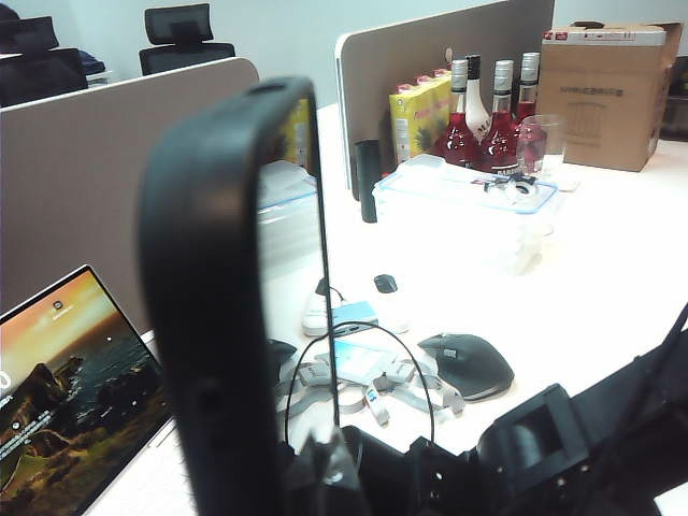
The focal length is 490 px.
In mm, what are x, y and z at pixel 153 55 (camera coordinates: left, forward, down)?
(957, 2349, -976)

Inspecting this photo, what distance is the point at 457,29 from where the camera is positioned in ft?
3.885

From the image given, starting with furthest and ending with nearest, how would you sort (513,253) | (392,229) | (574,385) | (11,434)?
(392,229)
(513,253)
(574,385)
(11,434)

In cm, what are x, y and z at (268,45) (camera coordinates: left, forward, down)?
(52.9, 305.1, -133.0)

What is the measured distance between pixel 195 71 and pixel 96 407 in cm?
43.3

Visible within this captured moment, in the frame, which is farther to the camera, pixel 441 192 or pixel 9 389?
pixel 441 192

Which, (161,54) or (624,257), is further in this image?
(161,54)

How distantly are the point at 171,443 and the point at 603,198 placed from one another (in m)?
0.905

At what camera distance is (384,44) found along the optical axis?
3.155ft

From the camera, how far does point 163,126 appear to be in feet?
2.086

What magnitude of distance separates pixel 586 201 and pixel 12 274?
3.171 feet

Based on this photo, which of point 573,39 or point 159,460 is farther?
point 573,39

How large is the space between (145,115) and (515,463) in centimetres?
57.6

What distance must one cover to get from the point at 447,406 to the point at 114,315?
0.384m

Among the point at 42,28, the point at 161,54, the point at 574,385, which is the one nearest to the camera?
the point at 574,385

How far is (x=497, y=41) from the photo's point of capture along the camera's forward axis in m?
1.386

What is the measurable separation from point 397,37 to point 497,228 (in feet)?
1.597

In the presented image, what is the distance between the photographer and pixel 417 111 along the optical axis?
97.6 centimetres

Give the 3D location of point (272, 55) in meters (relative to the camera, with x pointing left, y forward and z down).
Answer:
(0.504, 3.062, -1.275)

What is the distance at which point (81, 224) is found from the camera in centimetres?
58.1

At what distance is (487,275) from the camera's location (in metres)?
0.785

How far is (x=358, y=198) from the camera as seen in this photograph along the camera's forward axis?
1.038m

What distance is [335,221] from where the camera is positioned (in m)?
1.009
